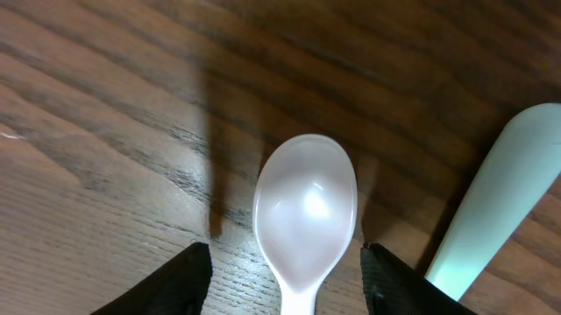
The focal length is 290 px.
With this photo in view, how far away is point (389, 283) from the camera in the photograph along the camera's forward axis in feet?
0.233

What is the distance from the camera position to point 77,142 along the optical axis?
3.62 inches

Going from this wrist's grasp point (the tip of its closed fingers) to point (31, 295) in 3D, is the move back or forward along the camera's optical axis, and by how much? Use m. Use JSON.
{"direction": "forward", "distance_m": 0.021}

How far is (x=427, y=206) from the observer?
3.86 inches

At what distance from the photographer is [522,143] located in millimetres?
86

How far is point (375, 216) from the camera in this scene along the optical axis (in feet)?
0.328

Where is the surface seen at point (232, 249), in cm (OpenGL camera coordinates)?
(-1.8, -3.4, -10.6)

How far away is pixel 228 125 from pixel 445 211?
8.0 cm

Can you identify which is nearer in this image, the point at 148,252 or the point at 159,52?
the point at 159,52

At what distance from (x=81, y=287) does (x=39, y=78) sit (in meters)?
0.083

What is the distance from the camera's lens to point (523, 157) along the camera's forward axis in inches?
3.40

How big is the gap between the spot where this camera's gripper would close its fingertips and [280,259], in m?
0.001

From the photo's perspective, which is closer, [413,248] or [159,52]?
[159,52]

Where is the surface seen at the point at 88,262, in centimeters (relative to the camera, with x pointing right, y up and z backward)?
(-7.5, -4.1, -11.0)

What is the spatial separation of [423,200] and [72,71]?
119 mm

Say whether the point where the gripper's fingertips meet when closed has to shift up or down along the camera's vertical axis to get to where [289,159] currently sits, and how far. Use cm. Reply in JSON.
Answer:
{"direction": "up", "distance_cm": 3.3}

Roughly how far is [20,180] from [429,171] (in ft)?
0.456

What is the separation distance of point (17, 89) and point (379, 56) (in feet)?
0.358

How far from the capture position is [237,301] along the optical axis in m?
0.116

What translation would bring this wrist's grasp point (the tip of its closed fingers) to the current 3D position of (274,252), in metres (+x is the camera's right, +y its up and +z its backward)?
(-0.001, 0.002, 0.000)

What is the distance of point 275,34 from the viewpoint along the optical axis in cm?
7.9

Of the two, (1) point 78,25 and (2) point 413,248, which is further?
(2) point 413,248

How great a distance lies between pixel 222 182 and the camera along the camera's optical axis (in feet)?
0.315

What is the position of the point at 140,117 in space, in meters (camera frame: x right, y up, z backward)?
(-0.044, 0.013, -0.089)

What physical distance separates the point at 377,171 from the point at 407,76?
0.031 m
